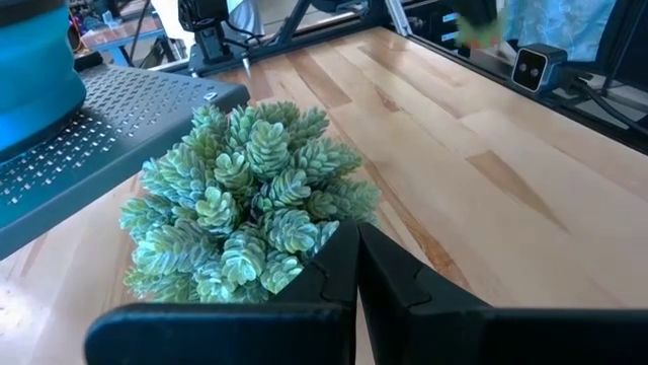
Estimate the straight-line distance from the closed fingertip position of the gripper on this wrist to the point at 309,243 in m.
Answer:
0.045

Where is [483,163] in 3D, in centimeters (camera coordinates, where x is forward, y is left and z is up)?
(34.2, -16.5, 2.3)

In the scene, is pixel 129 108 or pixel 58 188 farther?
pixel 129 108

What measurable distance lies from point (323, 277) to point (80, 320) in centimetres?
32.0

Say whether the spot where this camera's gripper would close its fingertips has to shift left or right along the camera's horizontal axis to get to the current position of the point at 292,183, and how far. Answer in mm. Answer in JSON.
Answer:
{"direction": "left", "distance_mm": 27}

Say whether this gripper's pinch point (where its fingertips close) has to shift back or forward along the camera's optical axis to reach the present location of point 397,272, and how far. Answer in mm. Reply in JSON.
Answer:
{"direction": "back", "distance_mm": 39}

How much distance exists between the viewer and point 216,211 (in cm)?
15.0

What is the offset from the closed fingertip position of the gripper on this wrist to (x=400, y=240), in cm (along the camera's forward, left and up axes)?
(17.7, -5.5, -2.9)

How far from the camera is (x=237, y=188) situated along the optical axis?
0.545 ft

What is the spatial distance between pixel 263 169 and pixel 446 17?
33.33 inches

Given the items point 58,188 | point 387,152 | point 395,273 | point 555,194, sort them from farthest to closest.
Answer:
point 387,152, point 555,194, point 58,188, point 395,273

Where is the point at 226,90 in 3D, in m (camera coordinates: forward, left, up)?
(0.235, 0.072, 0.068)

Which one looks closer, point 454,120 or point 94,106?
point 94,106

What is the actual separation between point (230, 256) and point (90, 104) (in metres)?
0.217

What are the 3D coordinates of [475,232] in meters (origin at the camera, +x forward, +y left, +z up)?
(0.278, -0.127, -0.040)

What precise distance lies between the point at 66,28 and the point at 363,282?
0.851ft

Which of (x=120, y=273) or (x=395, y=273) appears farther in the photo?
(x=120, y=273)

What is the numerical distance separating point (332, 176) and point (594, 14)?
2602 millimetres

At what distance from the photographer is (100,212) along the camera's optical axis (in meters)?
0.404

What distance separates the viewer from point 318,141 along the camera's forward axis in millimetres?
179

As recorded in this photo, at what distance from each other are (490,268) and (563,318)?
243 millimetres

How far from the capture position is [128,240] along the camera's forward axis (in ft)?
1.161

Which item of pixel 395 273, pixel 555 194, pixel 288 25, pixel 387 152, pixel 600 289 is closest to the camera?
pixel 395 273

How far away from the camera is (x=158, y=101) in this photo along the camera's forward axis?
0.244 m

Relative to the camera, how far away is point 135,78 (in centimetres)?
30.0

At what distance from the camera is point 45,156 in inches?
8.20

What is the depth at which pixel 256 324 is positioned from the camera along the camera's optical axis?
3.4 cm
